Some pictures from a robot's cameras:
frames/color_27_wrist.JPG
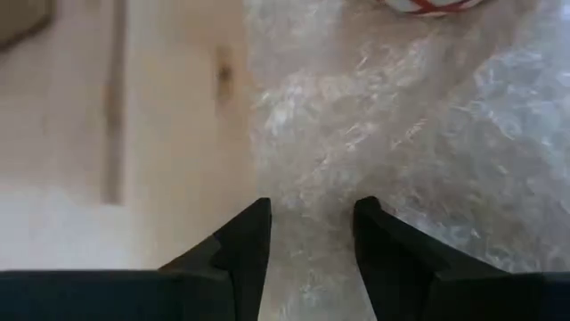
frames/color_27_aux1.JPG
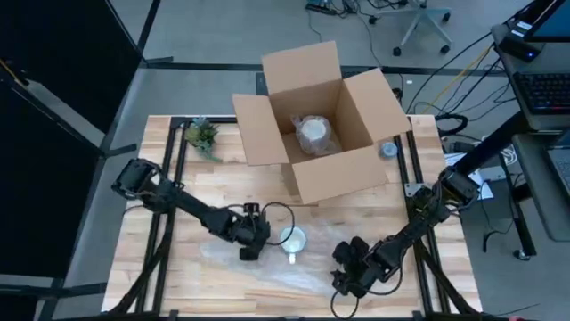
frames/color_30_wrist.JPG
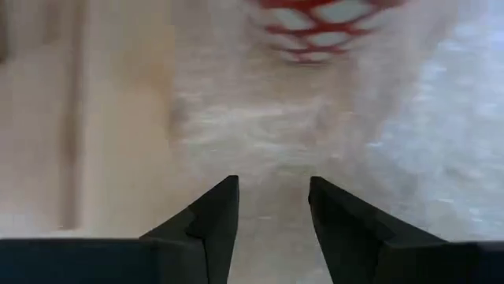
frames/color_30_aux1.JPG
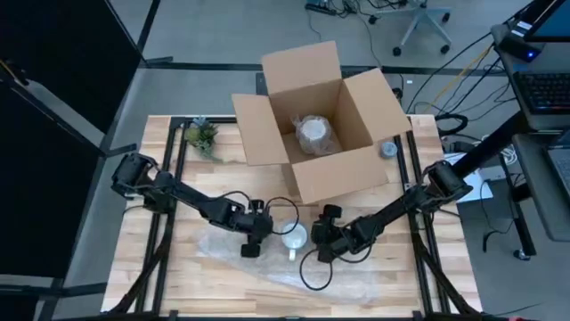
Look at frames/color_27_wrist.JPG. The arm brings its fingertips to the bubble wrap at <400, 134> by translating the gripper 2.8 cm right, 3.2 cm up and 0.2 cm back.
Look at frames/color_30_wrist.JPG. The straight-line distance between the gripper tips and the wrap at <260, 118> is 3.6 cm.
